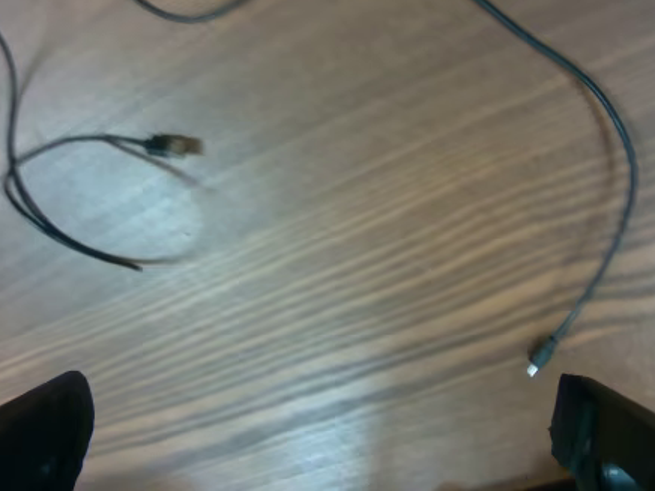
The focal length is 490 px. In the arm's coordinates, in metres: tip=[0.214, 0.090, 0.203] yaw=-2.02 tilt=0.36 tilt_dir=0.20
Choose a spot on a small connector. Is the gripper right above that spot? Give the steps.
Small connector: pixel (166, 144)
Where the gripper would land: (410, 227)
Gap right in the image ≈ -0.170 m
Gap up in the image ≈ 0.050 m
Image right, in the arm's axes = (cos(yaw), sin(yaw)) = (cos(-2.02), sin(-2.02)) = (-0.434, -0.901)
Image up, in the arm's axes = (-sin(yaw), cos(yaw)) = (0.901, -0.434)
Move = gap right × image right + gap up × image up = -0.170 × (-0.434, -0.901) + 0.050 × (0.901, -0.434) = (0.119, 0.131) m
Target = tip + move = (0.214, 0.090) + (0.119, 0.131) = (0.333, 0.221) m
Length of the move = √(0.119² + 0.131²) = 0.177 m
Lined up (within 0.02 m)? 0.177 ≥ 0.02, so no
